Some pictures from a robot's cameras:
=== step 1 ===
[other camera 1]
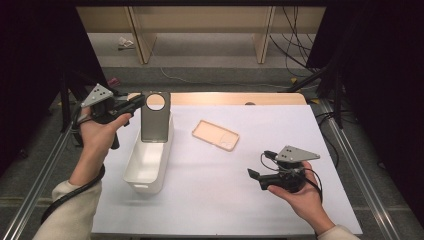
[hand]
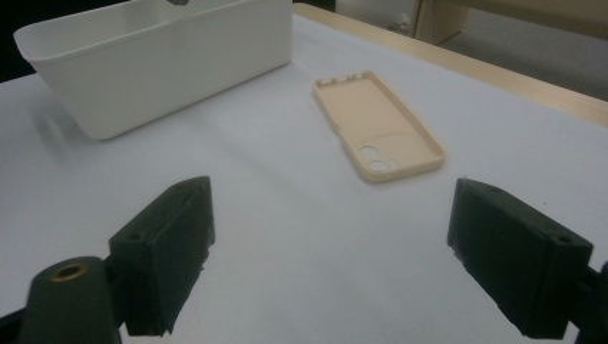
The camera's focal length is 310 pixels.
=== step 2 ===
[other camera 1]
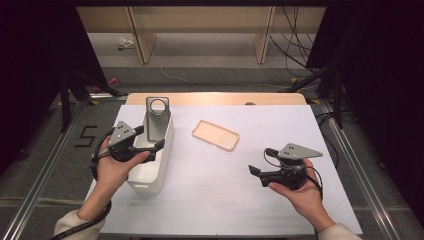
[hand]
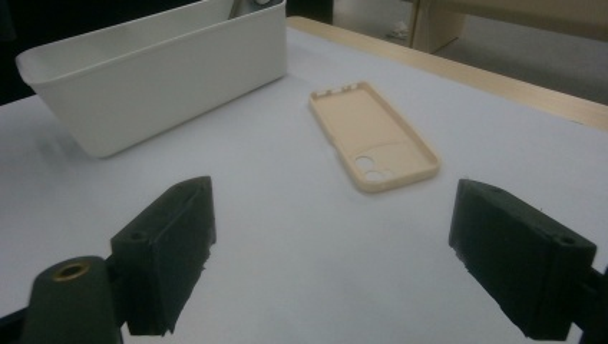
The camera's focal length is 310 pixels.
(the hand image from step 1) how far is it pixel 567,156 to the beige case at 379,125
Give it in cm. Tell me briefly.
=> The distance separating pixel 567,156 and the beige case at 379,125 is roughly 17.2 cm.
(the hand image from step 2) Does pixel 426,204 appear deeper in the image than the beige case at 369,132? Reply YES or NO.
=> NO
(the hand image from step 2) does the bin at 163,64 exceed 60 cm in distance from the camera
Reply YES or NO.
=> NO
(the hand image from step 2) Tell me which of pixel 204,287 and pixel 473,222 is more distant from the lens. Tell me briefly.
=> Between pixel 204,287 and pixel 473,222, the object deeper in the scene is pixel 204,287.
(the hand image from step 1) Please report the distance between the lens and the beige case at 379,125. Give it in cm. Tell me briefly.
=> The estimated depth of the beige case at 379,125 from the camera is 32.6 cm.
